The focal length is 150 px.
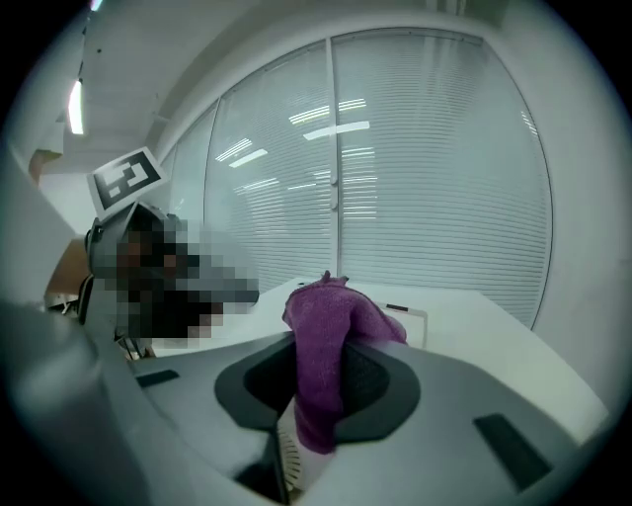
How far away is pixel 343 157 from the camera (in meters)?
0.59

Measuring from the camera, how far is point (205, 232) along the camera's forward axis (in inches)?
41.03

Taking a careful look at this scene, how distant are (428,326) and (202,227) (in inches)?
59.21

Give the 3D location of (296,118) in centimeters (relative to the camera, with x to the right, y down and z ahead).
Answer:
(-11.1, -72.6, 63.7)

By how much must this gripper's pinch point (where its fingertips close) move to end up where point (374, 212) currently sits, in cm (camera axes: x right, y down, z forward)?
(24.4, -21.7, 47.4)

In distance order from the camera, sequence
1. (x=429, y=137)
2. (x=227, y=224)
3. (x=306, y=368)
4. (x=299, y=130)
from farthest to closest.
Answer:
(x=227, y=224) → (x=299, y=130) → (x=429, y=137) → (x=306, y=368)

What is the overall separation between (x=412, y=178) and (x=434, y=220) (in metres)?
0.19

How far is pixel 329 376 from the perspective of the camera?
80 millimetres

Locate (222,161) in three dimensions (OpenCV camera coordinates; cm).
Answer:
(-69.9, -67.4, 88.9)

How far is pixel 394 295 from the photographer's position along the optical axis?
502 mm

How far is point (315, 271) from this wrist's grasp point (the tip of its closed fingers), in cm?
60.9

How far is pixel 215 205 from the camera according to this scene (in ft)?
3.13

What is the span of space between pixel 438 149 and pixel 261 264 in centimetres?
103.6

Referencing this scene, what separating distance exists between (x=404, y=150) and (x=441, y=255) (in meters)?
0.45

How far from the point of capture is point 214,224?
3.216 feet

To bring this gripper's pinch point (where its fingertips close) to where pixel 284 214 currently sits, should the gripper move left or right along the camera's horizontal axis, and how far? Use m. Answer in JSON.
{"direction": "left", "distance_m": 0.158}

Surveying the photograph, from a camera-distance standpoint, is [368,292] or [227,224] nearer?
[368,292]

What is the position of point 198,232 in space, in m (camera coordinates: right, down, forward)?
(-1.029, -0.175, 1.091)

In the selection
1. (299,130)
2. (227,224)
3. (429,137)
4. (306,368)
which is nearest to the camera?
(306,368)

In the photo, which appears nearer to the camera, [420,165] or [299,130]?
[420,165]

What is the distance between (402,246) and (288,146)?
2.408 feet

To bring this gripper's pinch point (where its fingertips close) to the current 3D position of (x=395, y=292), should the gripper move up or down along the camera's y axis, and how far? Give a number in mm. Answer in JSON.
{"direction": "down", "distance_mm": 101}

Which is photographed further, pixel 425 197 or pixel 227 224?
pixel 227 224

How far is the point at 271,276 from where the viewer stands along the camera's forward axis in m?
0.82

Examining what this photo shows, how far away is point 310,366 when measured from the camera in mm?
83

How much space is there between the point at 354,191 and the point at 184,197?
1674mm

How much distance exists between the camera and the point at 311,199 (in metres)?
0.67
